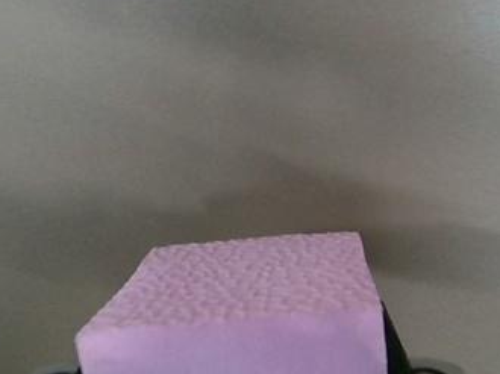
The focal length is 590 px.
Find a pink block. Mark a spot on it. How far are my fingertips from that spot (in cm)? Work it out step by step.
Where the fingertips would meet: at (256, 323), depth ≈ 16.4 cm
Pink block: at (235, 358), depth ≈ 11.2 cm
Ahead = object depth - fingertip depth = 11.2 - 16.4 = -5.2 cm
Right of the fingertips ≈ -0.1 cm
Down from the fingertips ≈ -1.2 cm
Total distance = √(ahead² + right² + down²) = √((-5.2)² + (-0.1)² + (-1.2)²) = 5.3 cm
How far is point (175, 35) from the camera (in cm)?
21.1
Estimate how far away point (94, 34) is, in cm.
21.9
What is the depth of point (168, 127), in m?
0.22
